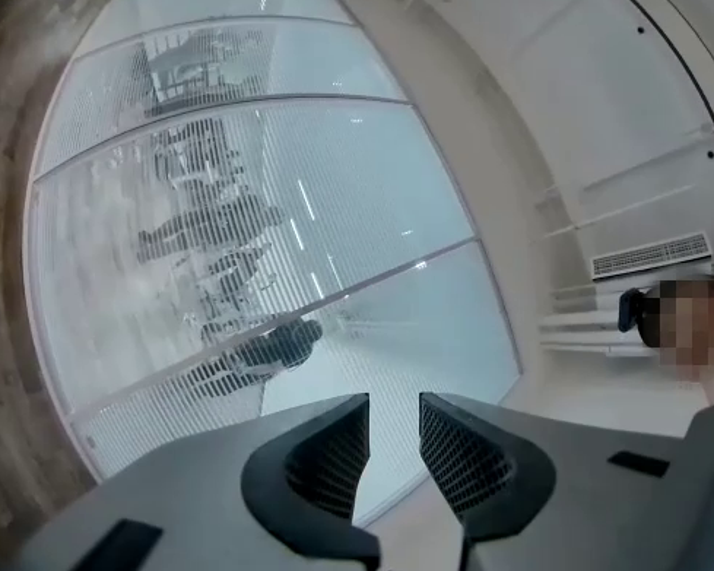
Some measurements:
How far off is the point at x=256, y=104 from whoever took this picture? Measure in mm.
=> About 870 mm.
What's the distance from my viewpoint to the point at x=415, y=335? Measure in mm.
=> About 1011 mm.
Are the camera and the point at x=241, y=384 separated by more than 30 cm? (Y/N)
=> Y.
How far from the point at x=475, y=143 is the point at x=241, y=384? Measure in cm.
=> About 216.0 cm.
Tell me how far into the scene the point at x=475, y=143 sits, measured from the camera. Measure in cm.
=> About 145.7 cm.
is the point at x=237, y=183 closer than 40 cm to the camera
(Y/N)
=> N.
